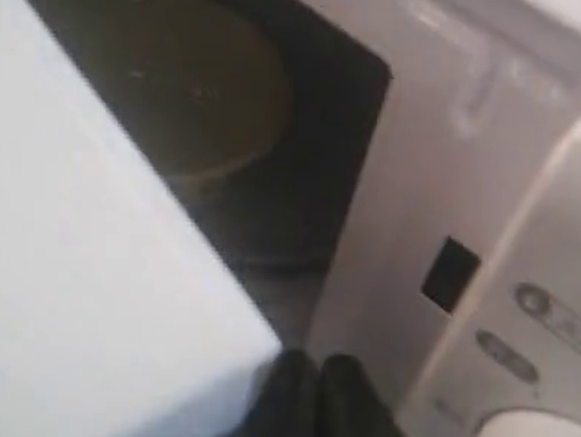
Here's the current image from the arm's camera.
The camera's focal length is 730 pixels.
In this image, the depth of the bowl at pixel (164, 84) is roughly 333 mm.
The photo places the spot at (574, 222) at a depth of 111 mm.
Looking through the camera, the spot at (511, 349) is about 133 mm away.
